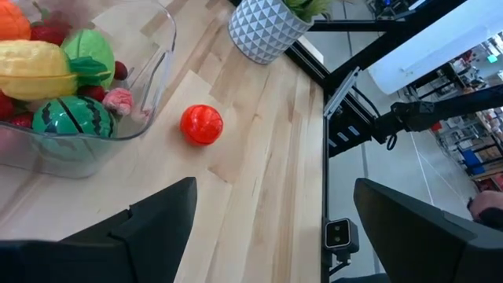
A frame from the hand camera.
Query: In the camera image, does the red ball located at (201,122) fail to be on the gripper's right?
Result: yes
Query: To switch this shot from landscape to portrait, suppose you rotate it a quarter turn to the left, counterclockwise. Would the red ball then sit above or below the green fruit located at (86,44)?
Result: above
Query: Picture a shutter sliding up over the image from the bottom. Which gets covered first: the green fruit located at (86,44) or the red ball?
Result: the red ball
